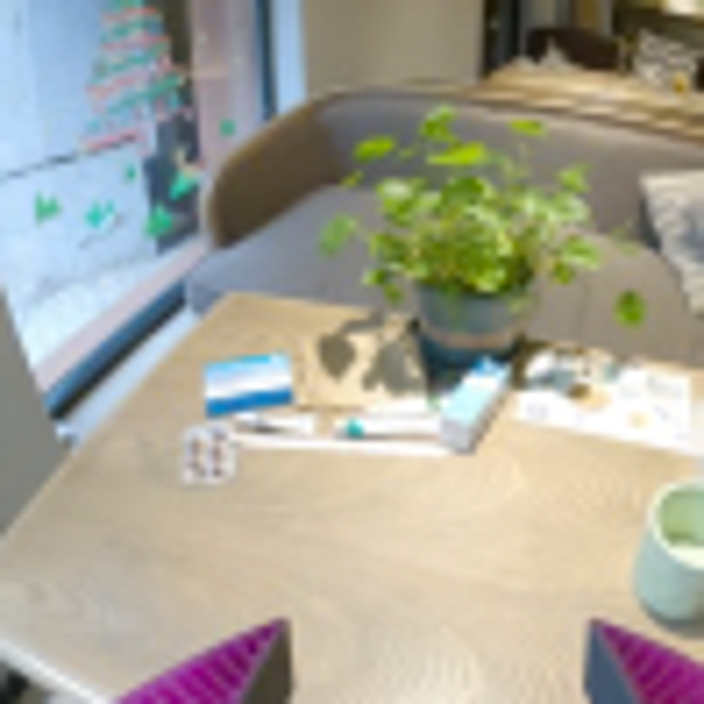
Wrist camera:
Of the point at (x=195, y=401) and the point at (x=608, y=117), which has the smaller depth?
point at (x=195, y=401)
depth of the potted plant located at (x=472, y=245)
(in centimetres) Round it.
65
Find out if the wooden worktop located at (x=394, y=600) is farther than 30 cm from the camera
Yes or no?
yes
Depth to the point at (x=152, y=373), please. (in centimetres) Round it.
81
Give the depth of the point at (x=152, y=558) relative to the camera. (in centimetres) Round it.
56
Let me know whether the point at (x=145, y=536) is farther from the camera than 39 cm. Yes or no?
yes
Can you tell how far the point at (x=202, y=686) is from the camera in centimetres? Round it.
11
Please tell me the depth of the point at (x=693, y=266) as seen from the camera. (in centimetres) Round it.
131
